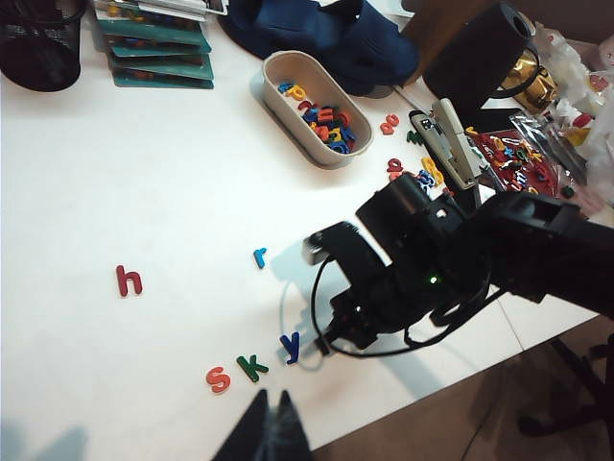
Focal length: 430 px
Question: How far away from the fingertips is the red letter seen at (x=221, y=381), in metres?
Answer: 0.372 metres.

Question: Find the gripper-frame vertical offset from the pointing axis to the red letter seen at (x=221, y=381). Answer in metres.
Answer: Down 0.265 metres.

